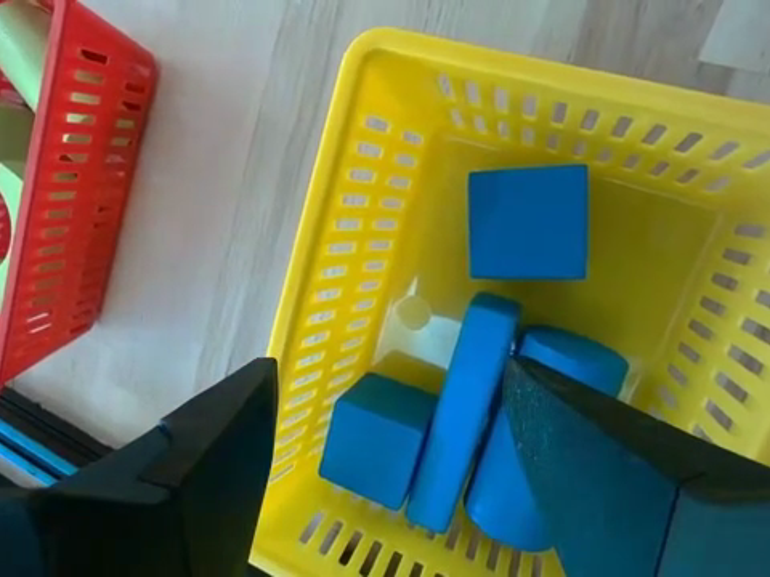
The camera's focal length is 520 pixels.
To grab the yellow basket seen at (716, 295), should the gripper move toward the right or left side of the image?
[a] left [b] right

[b]

To tow the blue block seen at (526, 201) further from the centre of the photo, which side of it should the rope be tied to, left or right?
[a] left [b] right

[b]

